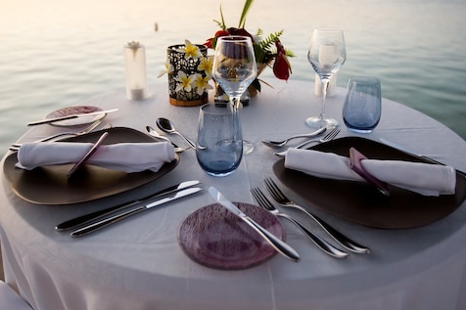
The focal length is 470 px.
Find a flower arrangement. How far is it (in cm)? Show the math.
Pixel: (260, 46)
Edges: (219, 7), (287, 79)
Apparent span = sqrt((287 - 219)^2 + (79 - 7)^2) = 99 px
True span ≈ 22.9 cm
Depth = focal length * true span / apparent span = 470 * 22.9 / 99 = 108.7 cm
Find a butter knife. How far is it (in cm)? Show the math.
Pixel: (122, 206)
Edges: (56, 229), (199, 181)
Apparent span = sqrt((199 - 56)^2 + (229 - 181)^2) = 151 px
True span ≈ 19.5 cm
Depth = focal length * true span / apparent span = 470 * 19.5 / 151 = 60.7 cm
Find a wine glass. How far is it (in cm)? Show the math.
Pixel: (234, 69)
Edges: (232, 36), (245, 152)
Apparent span = sqrt((245 - 232)^2 + (152 - 36)^2) = 117 px
True span ≈ 20.5 cm
Depth = focal length * true span / apparent span = 470 * 20.5 / 117 = 82.4 cm
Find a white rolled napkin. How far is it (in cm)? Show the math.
Pixel: (377, 168)
Edges: (285, 158), (453, 182)
Apparent span = sqrt((453 - 285)^2 + (182 - 158)^2) = 170 px
True span ≈ 23.9 cm
Depth = focal length * true span / apparent span = 470 * 23.9 / 170 = 66.1 cm
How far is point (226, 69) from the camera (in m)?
0.83
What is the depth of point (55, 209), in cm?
64.9
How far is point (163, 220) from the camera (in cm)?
62.9
